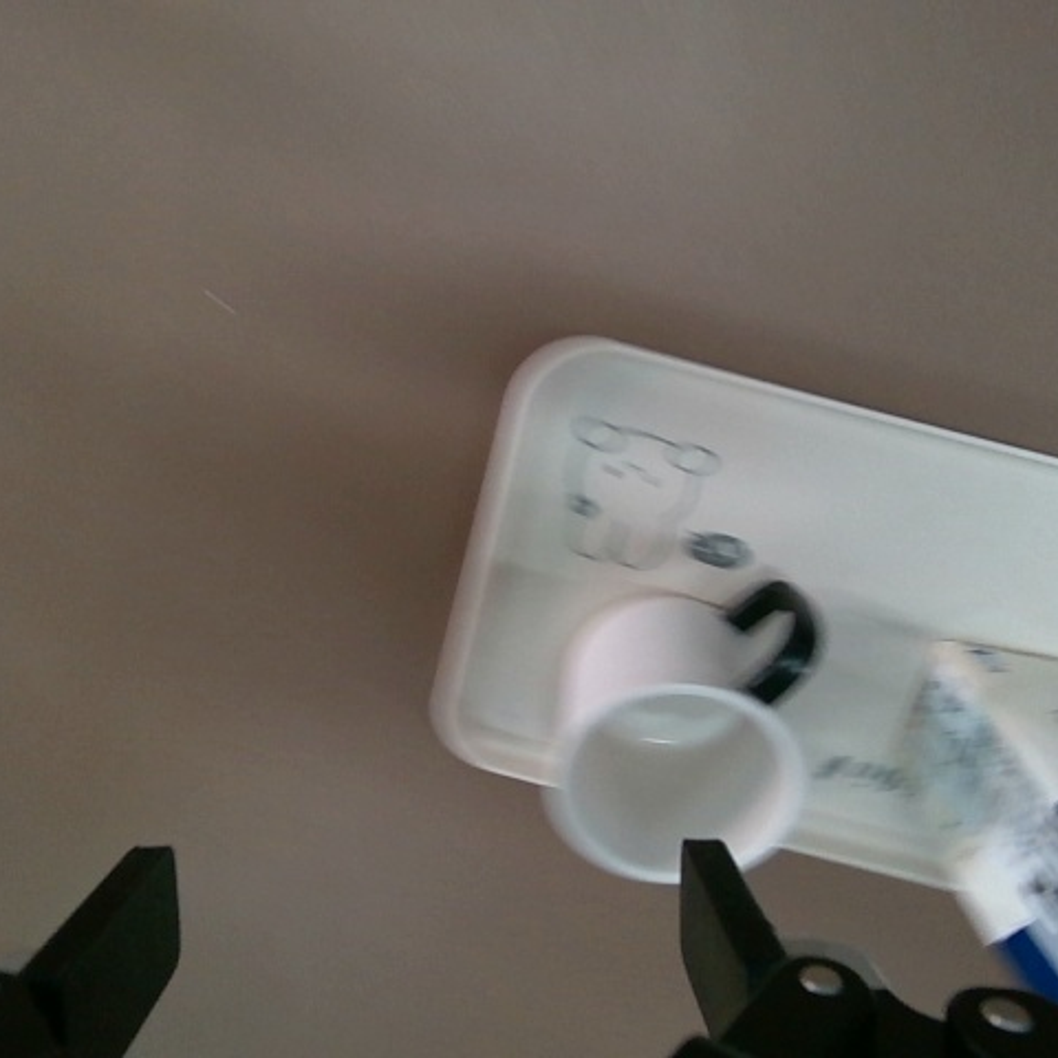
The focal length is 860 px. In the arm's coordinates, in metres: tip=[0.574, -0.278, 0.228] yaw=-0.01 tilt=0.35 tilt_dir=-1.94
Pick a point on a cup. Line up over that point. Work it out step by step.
Cup: pixel (673, 750)
Spot straight below the gripper: (528, 466)
Error right in the picture ≈ 0.071 m
Error up in the picture ≈ -0.143 m
Picture right, in the arm's axes = (cos(yaw), sin(yaw)) = (cos(-0.01), sin(-0.01)) = (1.000, -0.010)
Picture up, in the arm's axes = (-sin(yaw), cos(yaw)) = (0.010, 1.000)
Move = error right × picture right + error up × picture up = 0.071 × (1.000, -0.010) + (-0.143) × (0.010, 1.000) = (0.070, -0.144) m
Target = tip + move = (0.574, -0.278) + (0.070, -0.144) = (0.644, -0.422) m
Length of the move = √(0.070² + (-0.144)²) = 0.160 m
Already lined up (within 0.02 m)? 0.160 ≥ 0.02, so no
